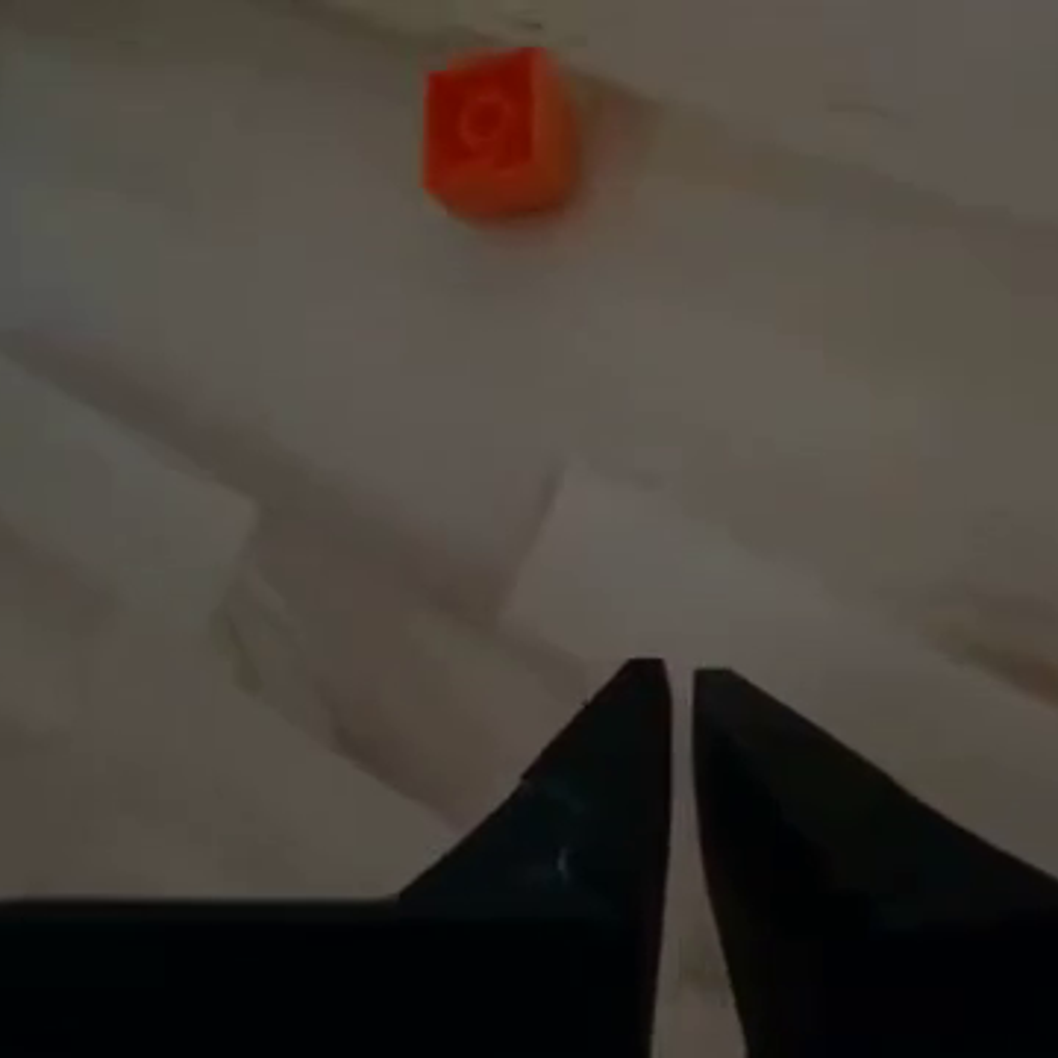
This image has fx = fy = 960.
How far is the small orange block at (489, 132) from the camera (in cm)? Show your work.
Actual span ≈ 3.7 cm
Endpoints: (427, 132), (574, 132)
Span in pixels = 574 - 427 = 147 px
Distance = focal length · actual span / span in pixels = 960 · 3.7 / 147 = 24.2 cm
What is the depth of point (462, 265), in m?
0.254
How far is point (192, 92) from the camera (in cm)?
29.3
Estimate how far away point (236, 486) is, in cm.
27.1
